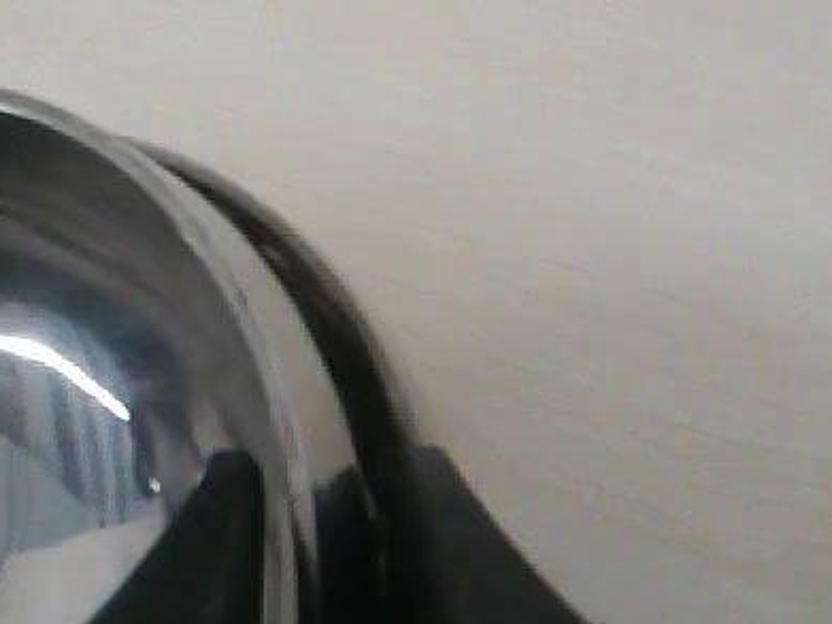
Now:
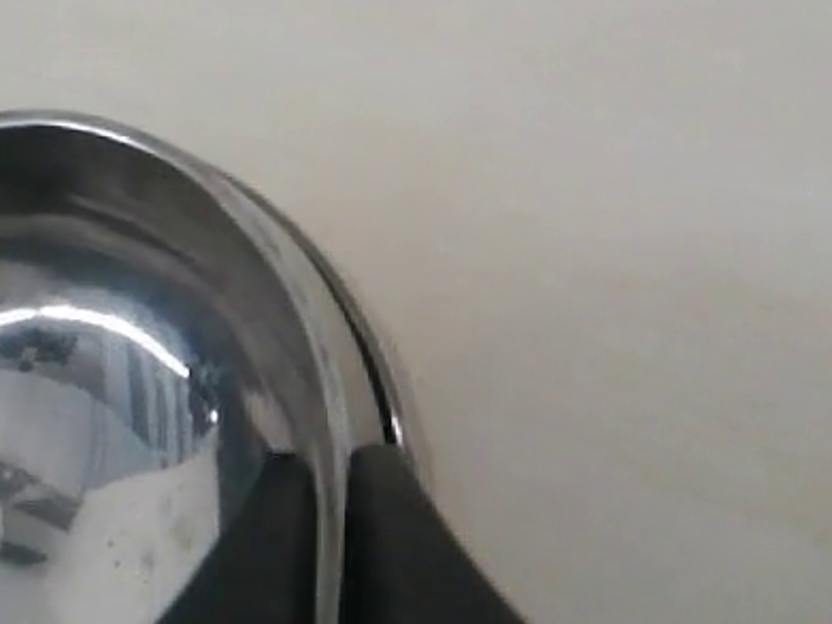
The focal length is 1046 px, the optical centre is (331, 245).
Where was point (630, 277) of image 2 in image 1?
[617, 293]
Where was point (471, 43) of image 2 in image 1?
[442, 39]
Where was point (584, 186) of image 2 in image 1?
[565, 193]
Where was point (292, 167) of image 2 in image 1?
[249, 174]
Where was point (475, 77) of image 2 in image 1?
[447, 76]
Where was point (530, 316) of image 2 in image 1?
[509, 336]
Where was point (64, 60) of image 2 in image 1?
[2, 60]
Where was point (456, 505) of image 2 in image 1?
hidden
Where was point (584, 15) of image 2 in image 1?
[563, 8]
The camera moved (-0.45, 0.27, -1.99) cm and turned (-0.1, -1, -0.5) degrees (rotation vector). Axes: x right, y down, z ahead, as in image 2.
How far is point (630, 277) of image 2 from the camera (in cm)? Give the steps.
Match in image 1: (617, 293)
Lens distortion: small
With the camera's turn undone = (617, 293) rotated by (0.1, 1, 0.5) degrees = (636, 294)
Parallax in y = 294 - 277 = 17 px
Pixels from centre = 294 - 245 = 49 px
Depth = (focal length × move down - pixels from centre × move ahead) / parallax = (1046 × 0.27 - 49 × (-1.99)) / 17 = (282.42 - (-97.51)) / 17 = 379.93 / 17 = 22.3 cm
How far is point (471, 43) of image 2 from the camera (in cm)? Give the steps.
Match in image 1: (442, 39)
Lens distortion: small
With the camera's turn undone = (442, 39) rotated by (0.1, 1, 0.5) degrees = (462, 38)
Parallax in x = 462 - 471 = -9 px, too small to triangulate
Depth by eye ≈ 24.8 cm
